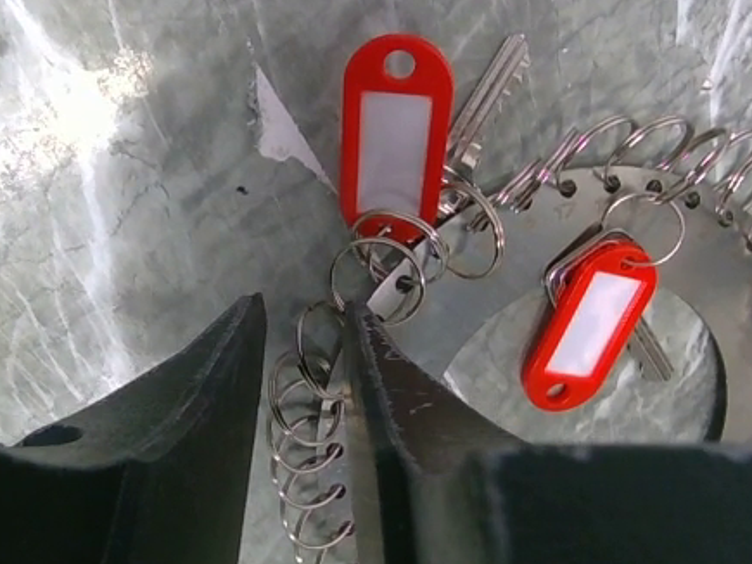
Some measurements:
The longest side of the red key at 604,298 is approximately 4.8 cm.
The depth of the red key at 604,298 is 16.4 cm.
